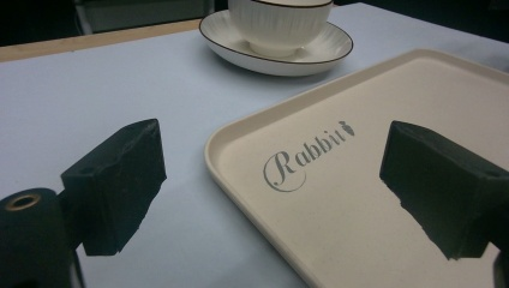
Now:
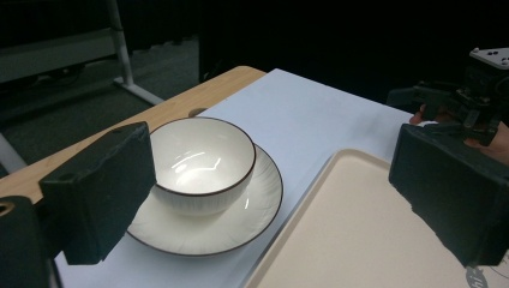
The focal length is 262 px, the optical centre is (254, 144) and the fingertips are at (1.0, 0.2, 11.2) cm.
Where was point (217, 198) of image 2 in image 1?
[293, 13]
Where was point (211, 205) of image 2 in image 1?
[286, 22]
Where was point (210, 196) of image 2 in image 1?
[287, 8]
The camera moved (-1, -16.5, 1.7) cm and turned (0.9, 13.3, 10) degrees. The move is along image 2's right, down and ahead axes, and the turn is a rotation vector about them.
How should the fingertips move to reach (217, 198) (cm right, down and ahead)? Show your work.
In image 1: (293, 13)
Lens distortion: small
Without the rotation = (293, 13) rotated by (-0.9, -13.3, -10) degrees = (209, 18)
Shift in y = 18 - 198 = -180 px
Pixels from centre = 18 - 144 = -126 px
Depth = (focal length * move down - pixels from centre * move ahead) / shift = (262 * (-16.5) - (-126) * 1.7) / (-180) = (-4323 - (-214.2)) / (-180) = -4108.8 / (-180) = 22.8 cm
Right of the camera = (x - centre x) * depth / focal length = (217 - 254) * 22.8 / 262 = -3.2 cm
Down from the camera = (y - centre y) * depth / focal length = (198 - 144) * 22.8 / 262 = 4.7 cm
From the fingertips = (right, down, depth) - fingertips = (-3.2, 4.7, 22.8) - (1.0, 0.2, 11.2) = (-4.2, 4.5, 11.6) cm
Between the fingers? no
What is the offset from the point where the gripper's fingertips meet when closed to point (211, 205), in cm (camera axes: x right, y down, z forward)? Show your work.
In image 1: (286, 22)
Lens distortion: small
Without the rotation = (286, 22) rotated by (-0.9, -13.3, -10) degrees = (204, 28)
Shift in y = 28 - 205 = -177 px
Pixels from centre = 28 - 144 = -116 px
Depth = (focal length * move down - pixels from centre * move ahead) / shift = (262 * (-16.5) - (-116) * 1.7) / (-177) = (-4323 - (-197.2)) / (-177) = -4125.8 / (-177) = 23.3 cm
Right of the camera = (x - centre x) * depth / focal length = (211 - 254) * 23.3 / 262 = -3.8 cm
Down from the camera = (y - centre y) * depth / focal length = (205 - 144) * 23.3 / 262 = 5.4 cm
From the fingertips = (right, down, depth) - fingertips = (-3.8, 5.4, 23.3) - (1.0, 0.2, 11.2) = (-4.8, 5.2, 12.1) cm
Between the fingers? no
